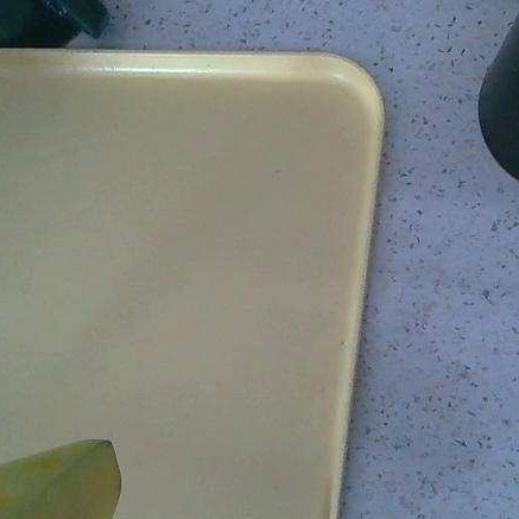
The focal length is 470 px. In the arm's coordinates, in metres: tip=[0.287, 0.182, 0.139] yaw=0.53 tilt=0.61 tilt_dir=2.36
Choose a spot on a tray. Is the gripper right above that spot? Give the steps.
Tray: pixel (150, 219)
Going straight down, the gripper lands at: (365, 398)
Gap right in the image ≈ -0.110 m
Gap up in the image ≈ 0.092 m
Image right, in the arm's axes = (cos(yaw), sin(yaw)) = (cos(0.53), sin(0.53)) = (0.863, 0.506)
Image up, in the arm's axes = (-sin(yaw), cos(yaw)) = (-0.506, 0.863)
Move = gap right * image right + gap up * image up = -0.110 * (0.863, 0.506) + 0.092 * (-0.506, 0.863) = (-0.141, 0.024) m
New position = tip + move = (0.287, 0.182) + (-0.141, 0.024) = (0.146, 0.206) m
Length of the move = sqrt((-0.141)^2 + 0.024^2) = 0.143 m
Lined up (within 0.02 m)? 0.143 >= 0.02, so no
